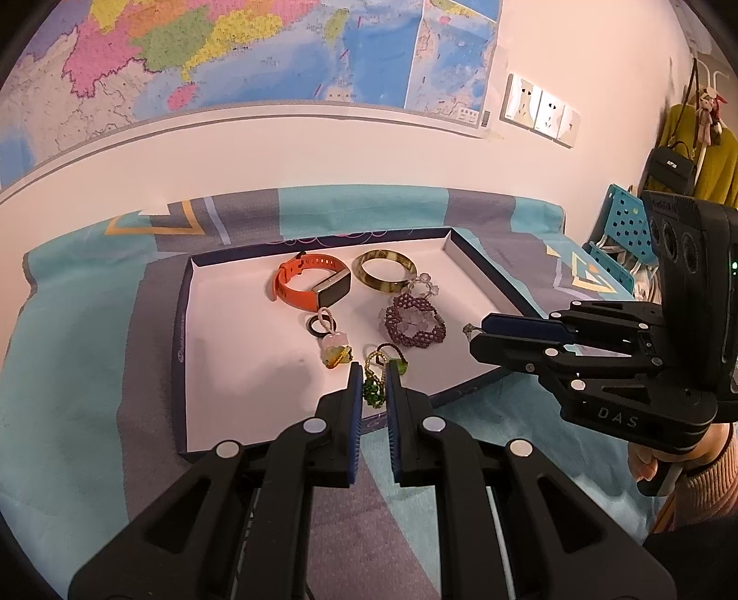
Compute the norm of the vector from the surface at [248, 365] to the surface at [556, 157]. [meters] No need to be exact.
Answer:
0.66 m
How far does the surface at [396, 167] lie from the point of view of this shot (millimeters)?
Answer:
370 mm
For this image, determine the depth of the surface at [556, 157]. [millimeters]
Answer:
456 mm
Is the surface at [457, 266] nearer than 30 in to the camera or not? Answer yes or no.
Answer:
yes
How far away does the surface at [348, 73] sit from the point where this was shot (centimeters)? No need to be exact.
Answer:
26 cm
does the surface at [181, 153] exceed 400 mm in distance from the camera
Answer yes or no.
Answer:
no
